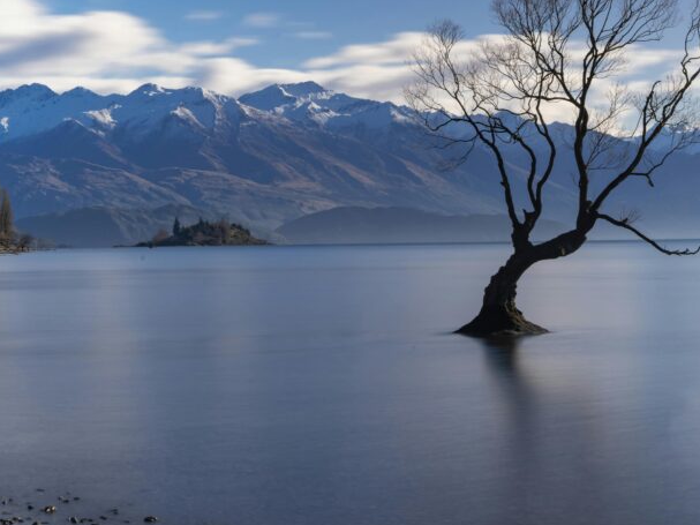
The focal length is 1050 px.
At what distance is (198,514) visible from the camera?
15.4 metres

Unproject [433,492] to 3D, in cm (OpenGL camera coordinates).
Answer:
(132, -363, -1666)

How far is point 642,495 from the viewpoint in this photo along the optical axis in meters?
16.0

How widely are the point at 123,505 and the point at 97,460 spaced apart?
3.70 m

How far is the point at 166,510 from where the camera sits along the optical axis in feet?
51.4

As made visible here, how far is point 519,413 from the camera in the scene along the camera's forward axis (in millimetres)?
24272

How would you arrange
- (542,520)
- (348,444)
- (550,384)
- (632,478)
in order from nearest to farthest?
(542,520) < (632,478) < (348,444) < (550,384)

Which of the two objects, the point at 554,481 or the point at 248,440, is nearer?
the point at 554,481

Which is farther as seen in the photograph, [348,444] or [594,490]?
[348,444]

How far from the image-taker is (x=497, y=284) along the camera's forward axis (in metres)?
41.8

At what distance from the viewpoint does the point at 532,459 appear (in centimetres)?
1903

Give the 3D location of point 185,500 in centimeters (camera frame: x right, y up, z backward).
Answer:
(-247, -359, -1636)

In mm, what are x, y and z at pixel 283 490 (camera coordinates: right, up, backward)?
(-1031, -3594, -16848)

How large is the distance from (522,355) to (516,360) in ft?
5.04

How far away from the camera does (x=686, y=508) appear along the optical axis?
15206mm

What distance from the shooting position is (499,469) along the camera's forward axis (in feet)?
60.1

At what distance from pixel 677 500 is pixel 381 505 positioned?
451 centimetres

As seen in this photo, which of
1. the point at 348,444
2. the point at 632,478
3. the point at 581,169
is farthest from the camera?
the point at 581,169

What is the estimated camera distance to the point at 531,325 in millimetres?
45110

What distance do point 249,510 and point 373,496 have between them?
1.97 metres

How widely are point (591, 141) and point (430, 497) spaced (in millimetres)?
27237

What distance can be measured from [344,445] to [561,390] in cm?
941

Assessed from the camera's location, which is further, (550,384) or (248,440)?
(550,384)
